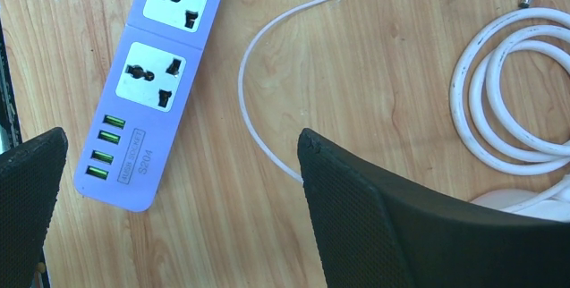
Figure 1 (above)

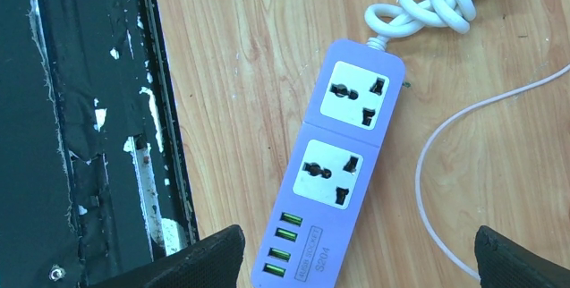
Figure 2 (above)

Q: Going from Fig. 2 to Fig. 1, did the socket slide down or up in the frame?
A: Up.
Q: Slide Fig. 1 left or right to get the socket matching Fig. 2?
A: Right.
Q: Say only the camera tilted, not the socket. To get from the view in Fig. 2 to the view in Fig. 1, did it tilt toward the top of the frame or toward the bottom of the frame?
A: Toward the bottom of the frame.
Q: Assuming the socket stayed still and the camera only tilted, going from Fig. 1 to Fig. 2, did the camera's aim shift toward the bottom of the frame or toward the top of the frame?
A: Toward the top of the frame.
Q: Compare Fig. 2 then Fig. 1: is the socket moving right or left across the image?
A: Left.
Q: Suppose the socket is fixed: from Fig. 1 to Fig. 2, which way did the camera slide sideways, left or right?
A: Left.
